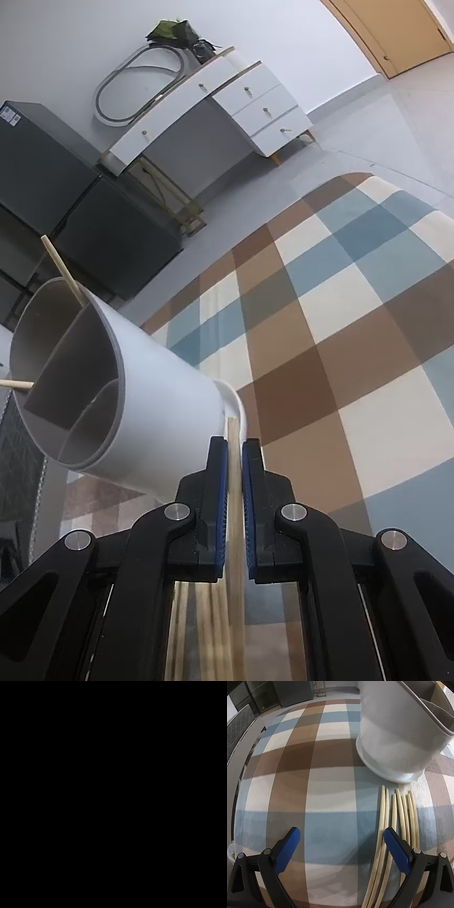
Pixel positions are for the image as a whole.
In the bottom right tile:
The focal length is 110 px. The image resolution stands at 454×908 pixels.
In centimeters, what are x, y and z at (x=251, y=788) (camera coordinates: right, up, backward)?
(-16.2, 1.4, -14.7)

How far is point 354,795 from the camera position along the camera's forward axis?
0.133 meters

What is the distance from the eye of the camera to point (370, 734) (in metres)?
0.096

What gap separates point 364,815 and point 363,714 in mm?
113

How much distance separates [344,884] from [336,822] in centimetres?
7.9

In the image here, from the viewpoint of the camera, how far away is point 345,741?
0.169m

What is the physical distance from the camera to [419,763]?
86 millimetres

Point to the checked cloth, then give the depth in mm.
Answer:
(324,778), 143 mm

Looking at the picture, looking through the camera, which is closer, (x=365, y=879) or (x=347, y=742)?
(x=365, y=879)

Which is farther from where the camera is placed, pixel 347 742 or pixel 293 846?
pixel 347 742

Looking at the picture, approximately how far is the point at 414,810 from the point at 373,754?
0.300ft

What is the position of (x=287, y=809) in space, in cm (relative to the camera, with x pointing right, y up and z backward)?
(-7.0, -1.9, -13.0)

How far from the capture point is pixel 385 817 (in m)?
0.118

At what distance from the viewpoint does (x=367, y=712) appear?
0.254ft

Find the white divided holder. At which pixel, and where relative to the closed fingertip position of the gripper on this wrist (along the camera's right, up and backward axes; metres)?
[400, 733], offset (0.046, 0.091, 0.062)

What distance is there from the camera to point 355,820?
12.1cm

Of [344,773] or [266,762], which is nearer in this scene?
[344,773]

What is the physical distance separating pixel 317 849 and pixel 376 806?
0.288 feet

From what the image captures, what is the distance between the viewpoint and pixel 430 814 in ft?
0.384
